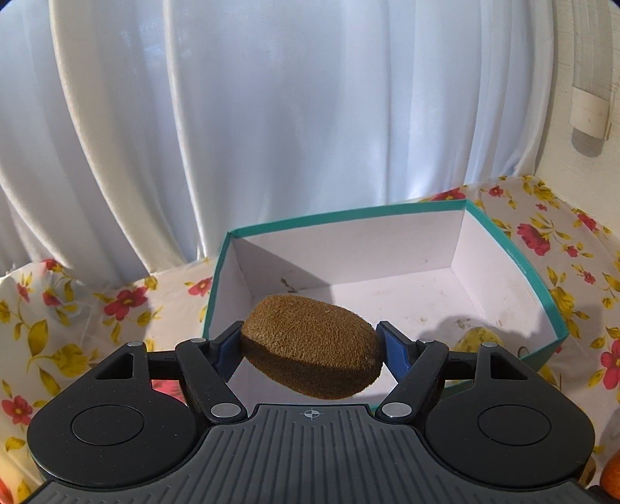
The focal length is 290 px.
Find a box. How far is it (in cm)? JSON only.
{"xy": [433, 268], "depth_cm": 37.4}
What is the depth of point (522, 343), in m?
0.22
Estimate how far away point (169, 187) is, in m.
0.37
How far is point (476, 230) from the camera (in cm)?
29.9
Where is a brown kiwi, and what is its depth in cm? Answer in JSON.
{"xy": [313, 347], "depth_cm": 11.3}
